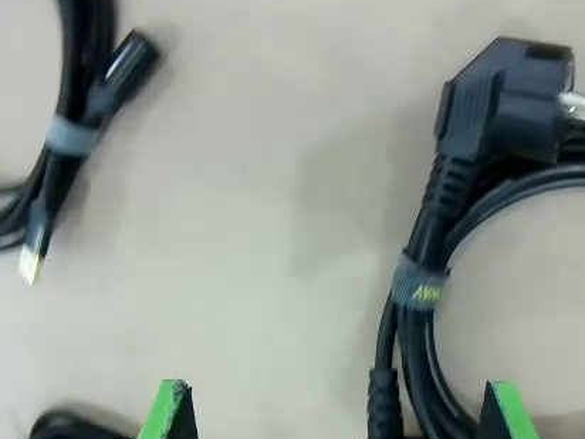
From pixel (x=163, y=283) to the thinner coil near (x=74, y=142) it is 68 millimeters.
The image puts the thinner coil near (x=74, y=142) at a depth of 188 millimeters.
In camera coordinates, pixel (x=447, y=425) has a depth of 176 millimeters.
